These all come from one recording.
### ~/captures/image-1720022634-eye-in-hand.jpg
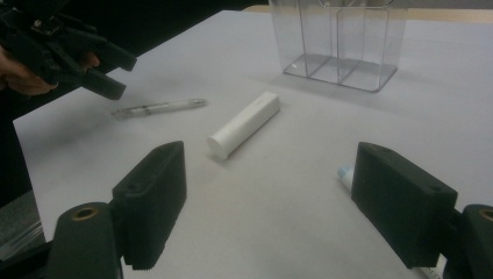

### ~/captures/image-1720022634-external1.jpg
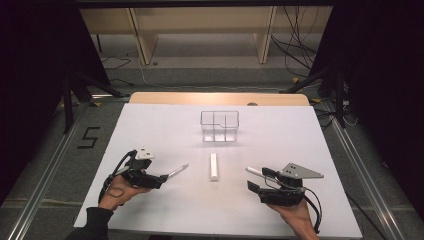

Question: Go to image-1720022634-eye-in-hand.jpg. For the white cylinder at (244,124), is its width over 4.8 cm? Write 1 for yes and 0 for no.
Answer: 0

